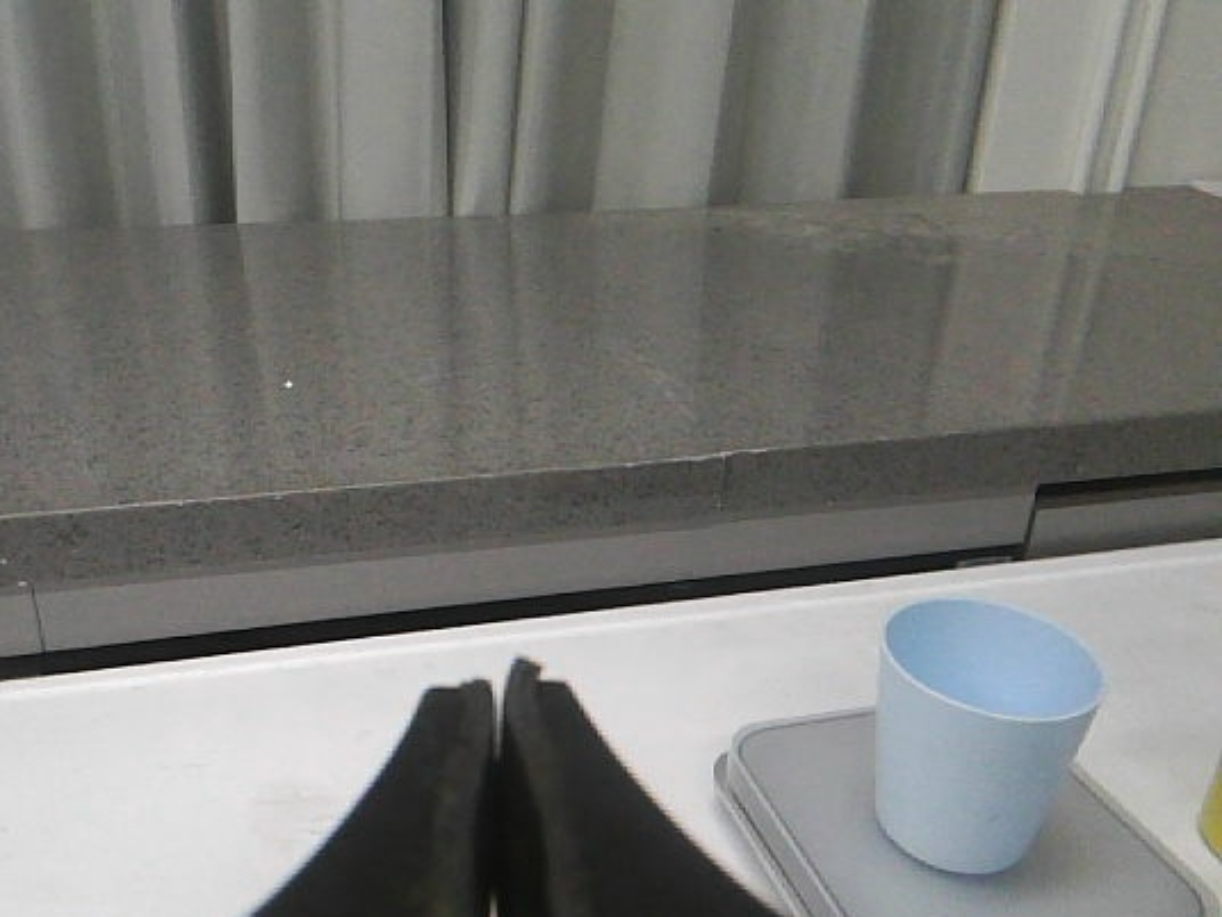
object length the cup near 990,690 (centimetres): 10
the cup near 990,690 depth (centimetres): 43
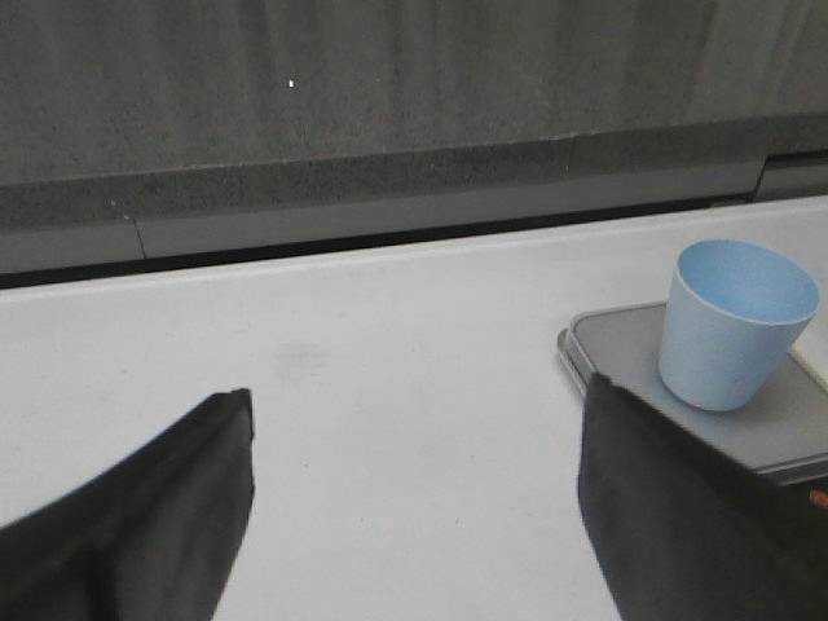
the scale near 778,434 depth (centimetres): 37
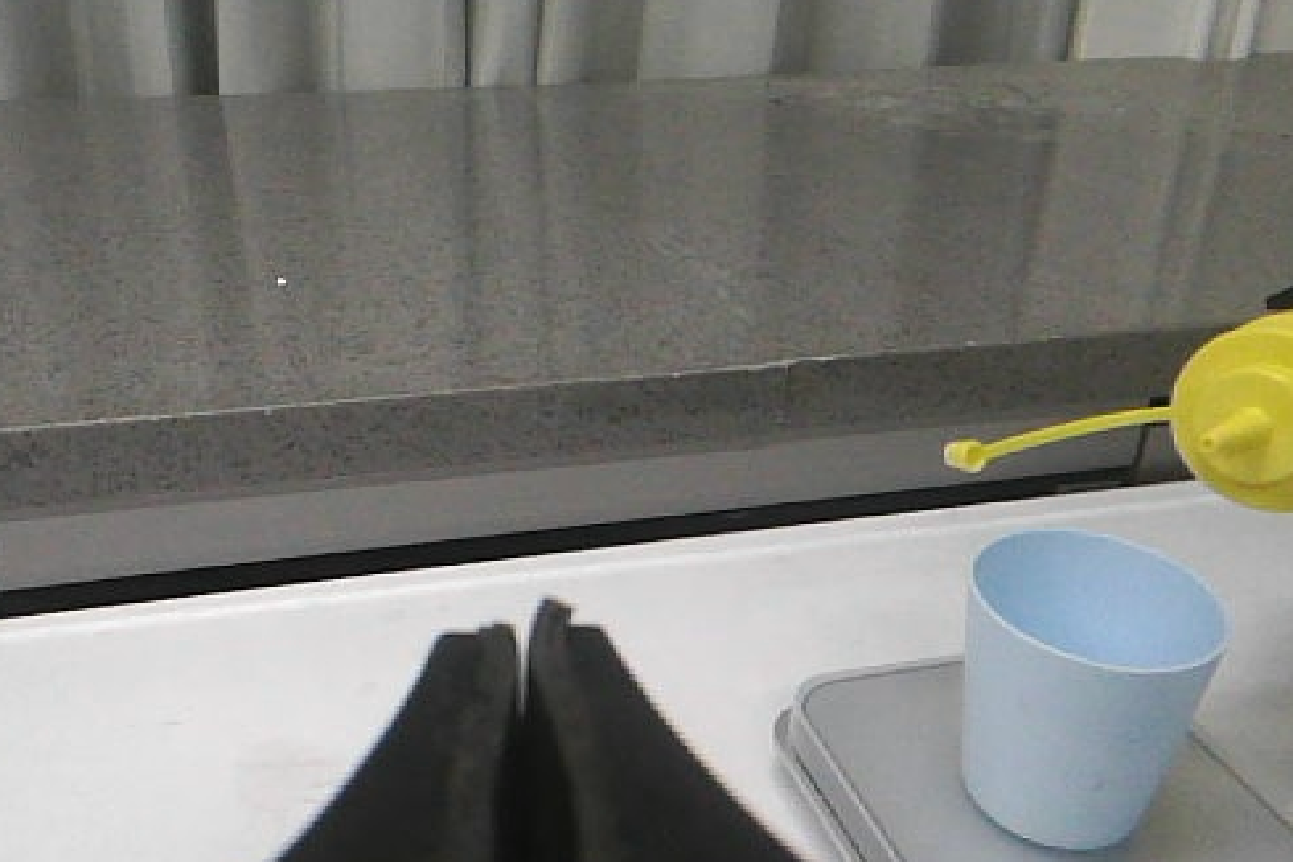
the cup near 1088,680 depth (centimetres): 37
